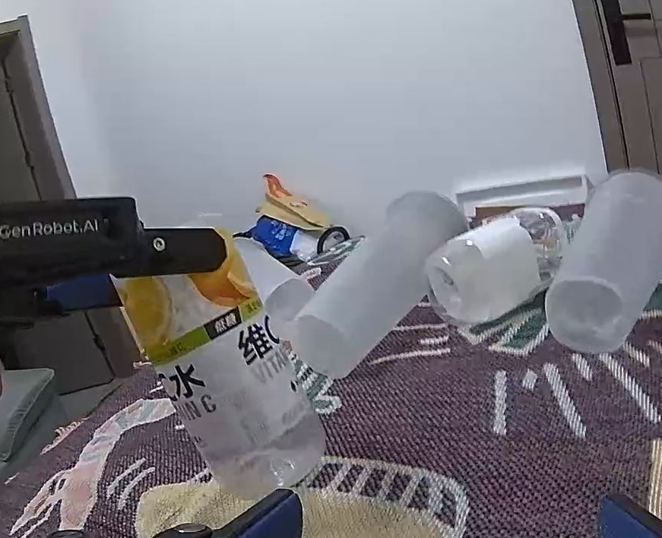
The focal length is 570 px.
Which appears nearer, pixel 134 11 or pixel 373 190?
pixel 373 190

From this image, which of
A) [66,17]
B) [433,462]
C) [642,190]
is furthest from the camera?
[66,17]

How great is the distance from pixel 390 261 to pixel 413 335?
5.9cm

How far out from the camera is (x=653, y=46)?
142.9 cm

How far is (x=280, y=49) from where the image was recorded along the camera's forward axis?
205.3 centimetres

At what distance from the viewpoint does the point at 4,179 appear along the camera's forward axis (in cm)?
272.1

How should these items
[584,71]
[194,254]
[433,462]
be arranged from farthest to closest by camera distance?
[584,71] → [433,462] → [194,254]

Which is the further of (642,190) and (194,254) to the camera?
(642,190)

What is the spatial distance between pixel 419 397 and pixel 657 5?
1.640 metres

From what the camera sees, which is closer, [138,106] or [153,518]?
[153,518]

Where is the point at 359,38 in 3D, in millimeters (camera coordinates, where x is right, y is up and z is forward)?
(68, 822, 1900)

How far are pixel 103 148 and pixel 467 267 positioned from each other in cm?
265.7

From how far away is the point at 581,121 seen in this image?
5.403ft

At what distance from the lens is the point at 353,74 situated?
196.2cm

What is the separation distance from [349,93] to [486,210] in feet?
2.144

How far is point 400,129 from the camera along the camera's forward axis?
77.07 inches

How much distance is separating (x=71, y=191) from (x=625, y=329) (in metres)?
2.873

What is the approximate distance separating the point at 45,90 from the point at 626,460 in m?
3.116

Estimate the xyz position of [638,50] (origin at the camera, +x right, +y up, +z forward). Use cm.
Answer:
(88.5, 71.2, 146.0)

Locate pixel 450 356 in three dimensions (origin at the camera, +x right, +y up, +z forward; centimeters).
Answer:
(7.9, -5.8, 36.8)

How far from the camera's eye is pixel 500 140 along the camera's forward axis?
1.806 metres

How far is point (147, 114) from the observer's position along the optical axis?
8.026ft

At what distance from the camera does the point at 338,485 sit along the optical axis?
27.4 cm
